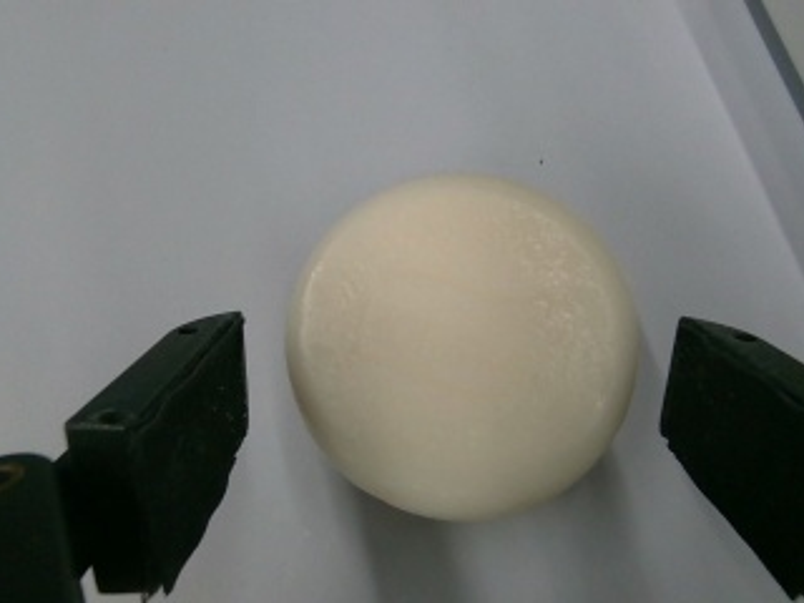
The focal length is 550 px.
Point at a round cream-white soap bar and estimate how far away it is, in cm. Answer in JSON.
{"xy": [463, 330], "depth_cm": 9.2}
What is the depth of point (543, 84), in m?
0.142
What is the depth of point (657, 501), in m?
0.118
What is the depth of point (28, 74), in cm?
15.5
